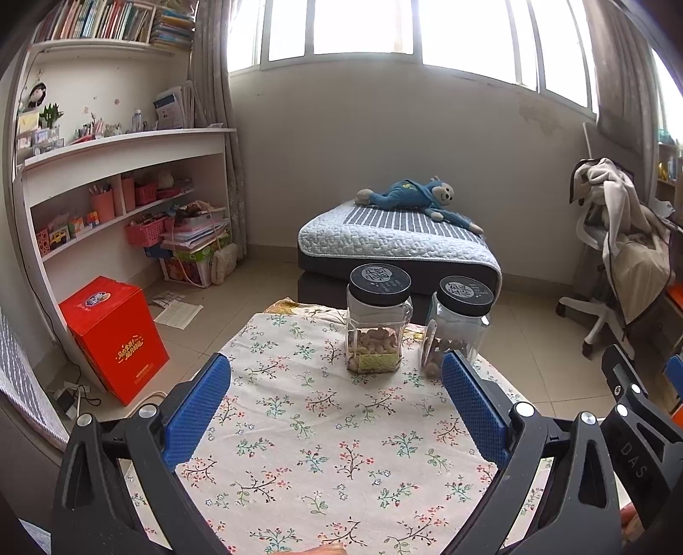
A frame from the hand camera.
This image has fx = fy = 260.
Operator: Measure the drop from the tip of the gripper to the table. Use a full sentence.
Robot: The tool tip's height over the table is 25.0 cm.
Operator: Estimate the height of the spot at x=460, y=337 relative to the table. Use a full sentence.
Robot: The spot at x=460, y=337 is 9.3 cm above the table.
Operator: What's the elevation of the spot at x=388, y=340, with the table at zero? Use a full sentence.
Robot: Relative to the table, the height of the spot at x=388, y=340 is 7.4 cm.
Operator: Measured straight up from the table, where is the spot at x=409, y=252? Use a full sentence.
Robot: The spot at x=409, y=252 is 9.2 cm above the table.
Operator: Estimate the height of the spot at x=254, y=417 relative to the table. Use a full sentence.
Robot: The spot at x=254, y=417 is 0.0 cm above the table.
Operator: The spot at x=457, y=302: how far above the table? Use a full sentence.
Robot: The spot at x=457, y=302 is 14.8 cm above the table.
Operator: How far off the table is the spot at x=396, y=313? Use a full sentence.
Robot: The spot at x=396, y=313 is 12.5 cm above the table.
